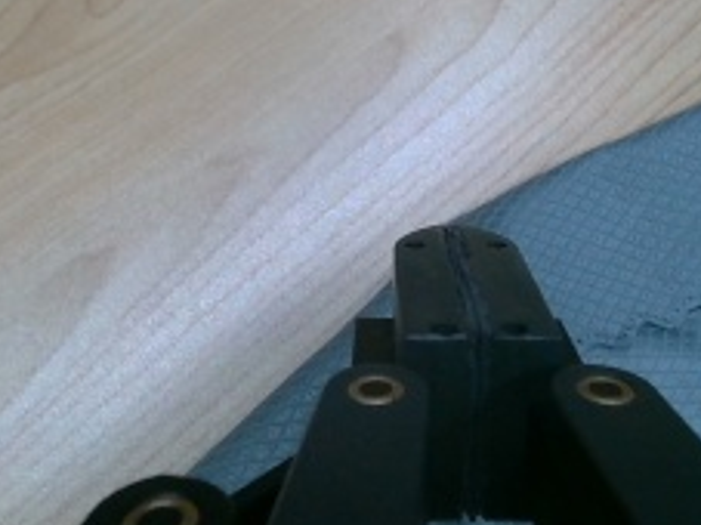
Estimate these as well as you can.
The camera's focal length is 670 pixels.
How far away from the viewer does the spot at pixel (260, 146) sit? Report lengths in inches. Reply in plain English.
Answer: The camera is separated from the spot at pixel (260, 146) by 6.0 inches.
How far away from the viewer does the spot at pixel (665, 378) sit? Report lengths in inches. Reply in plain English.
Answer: The camera is separated from the spot at pixel (665, 378) by 4.5 inches.
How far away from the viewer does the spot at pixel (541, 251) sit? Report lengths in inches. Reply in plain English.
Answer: The camera is separated from the spot at pixel (541, 251) by 5.0 inches.
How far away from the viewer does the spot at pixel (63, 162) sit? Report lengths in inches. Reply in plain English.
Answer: The camera is separated from the spot at pixel (63, 162) by 5.9 inches.
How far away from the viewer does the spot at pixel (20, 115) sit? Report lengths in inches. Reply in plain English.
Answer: The camera is separated from the spot at pixel (20, 115) by 6.1 inches.
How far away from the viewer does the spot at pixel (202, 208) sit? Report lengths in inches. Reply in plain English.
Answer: The camera is separated from the spot at pixel (202, 208) by 5.8 inches.
